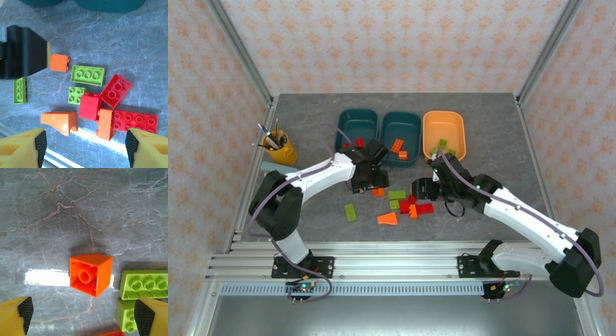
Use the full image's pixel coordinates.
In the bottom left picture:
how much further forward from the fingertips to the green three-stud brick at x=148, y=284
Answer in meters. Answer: 0.057 meters
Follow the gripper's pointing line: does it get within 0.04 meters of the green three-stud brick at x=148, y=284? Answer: no
